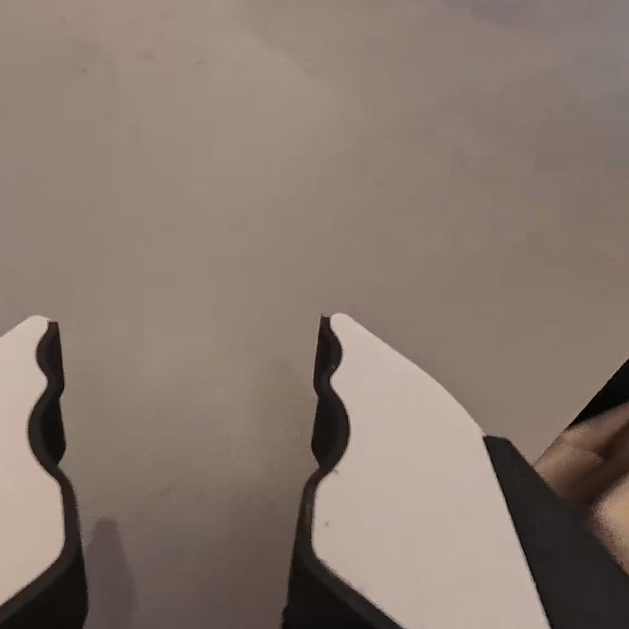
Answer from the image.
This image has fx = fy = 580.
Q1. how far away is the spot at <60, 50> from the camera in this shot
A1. Roughly 29 centimetres.

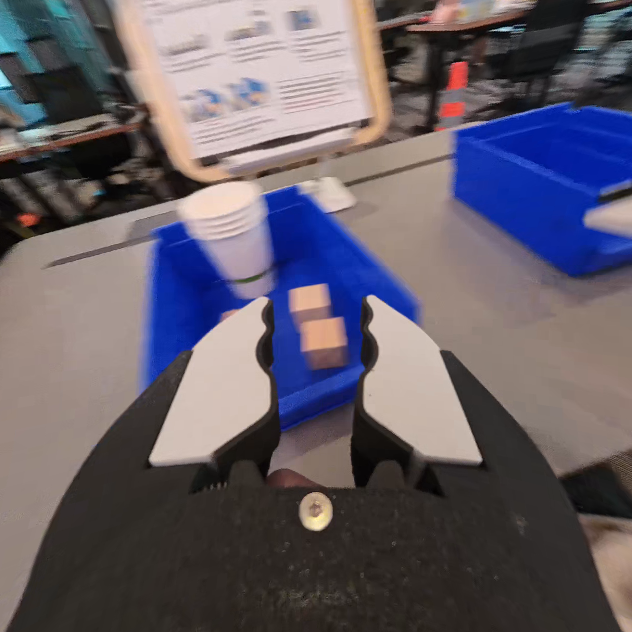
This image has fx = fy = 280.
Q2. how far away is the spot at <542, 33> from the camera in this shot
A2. Roughly 203 centimetres.

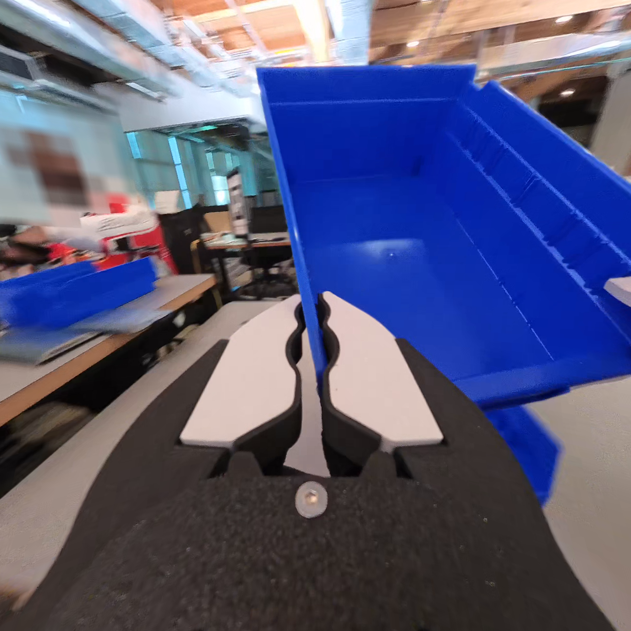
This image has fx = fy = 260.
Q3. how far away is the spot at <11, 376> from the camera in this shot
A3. Roughly 43 centimetres.

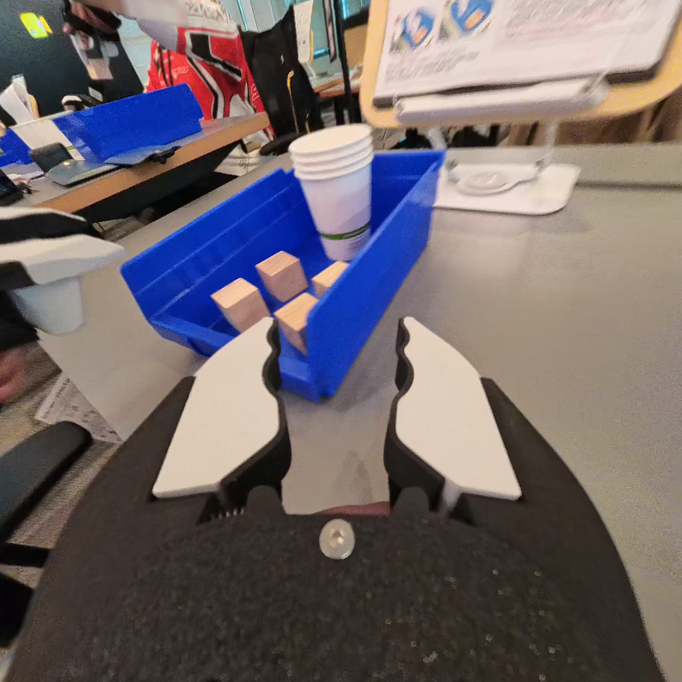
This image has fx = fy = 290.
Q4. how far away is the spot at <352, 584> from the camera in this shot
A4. Roughly 4 centimetres.

